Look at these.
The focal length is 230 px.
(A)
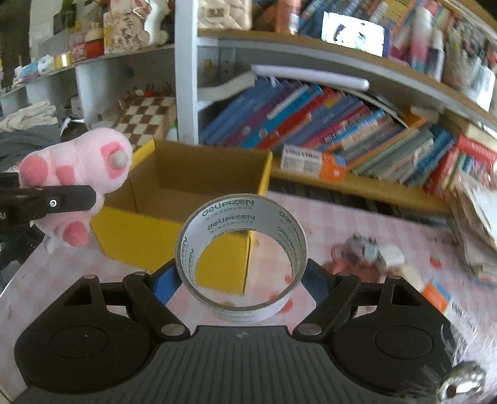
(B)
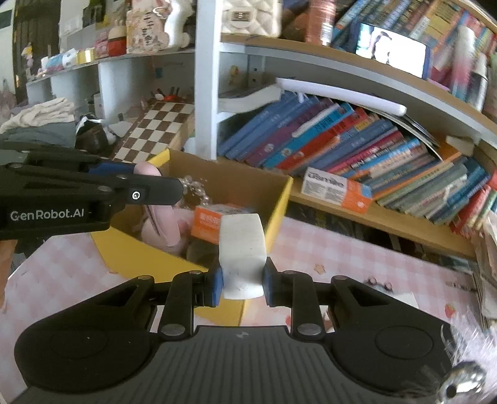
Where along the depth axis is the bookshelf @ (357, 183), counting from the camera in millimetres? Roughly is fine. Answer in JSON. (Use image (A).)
{"estimate_mm": 491}

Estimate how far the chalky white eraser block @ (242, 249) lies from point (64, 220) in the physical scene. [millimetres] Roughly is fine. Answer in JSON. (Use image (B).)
{"estimate_mm": 93}

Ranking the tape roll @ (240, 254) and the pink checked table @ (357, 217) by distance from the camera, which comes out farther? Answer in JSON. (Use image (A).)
{"estimate": "pink checked table"}

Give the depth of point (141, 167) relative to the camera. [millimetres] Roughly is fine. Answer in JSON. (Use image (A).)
{"estimate_mm": 406}

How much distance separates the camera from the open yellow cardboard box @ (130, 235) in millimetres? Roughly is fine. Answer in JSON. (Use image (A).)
{"estimate_mm": 286}

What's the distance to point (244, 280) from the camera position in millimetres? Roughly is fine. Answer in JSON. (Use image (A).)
{"estimate_mm": 289}

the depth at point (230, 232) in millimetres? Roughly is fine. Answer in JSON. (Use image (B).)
{"estimate_mm": 141}

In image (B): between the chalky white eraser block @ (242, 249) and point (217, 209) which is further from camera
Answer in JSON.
{"estimate": "point (217, 209)"}

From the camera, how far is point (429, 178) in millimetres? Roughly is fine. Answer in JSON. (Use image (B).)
{"estimate_mm": 376}

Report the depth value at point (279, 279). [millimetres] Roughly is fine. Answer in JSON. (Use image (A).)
{"estimate_mm": 333}

